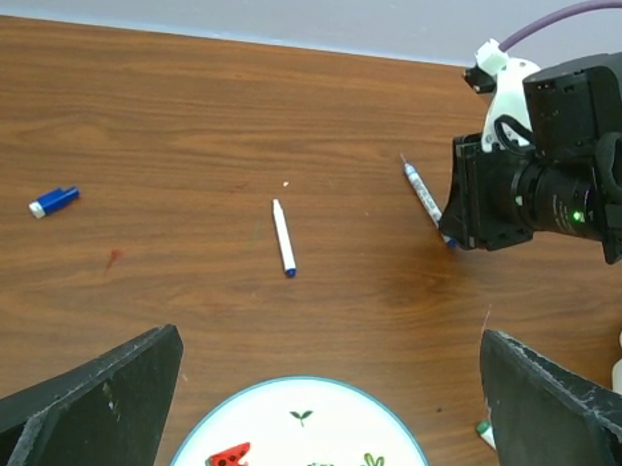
distance from camera to pixel <194, 402> ... 41.1 centimeters.
proximity winner pixel <245, 279> vs pixel <48, 35> ... Pixel <245, 279>.
pixel <330, 360> range from camera ... 44.6 centimeters.
direct distance pixel <48, 35>–pixel <303, 401> ... 47.5 centimeters.
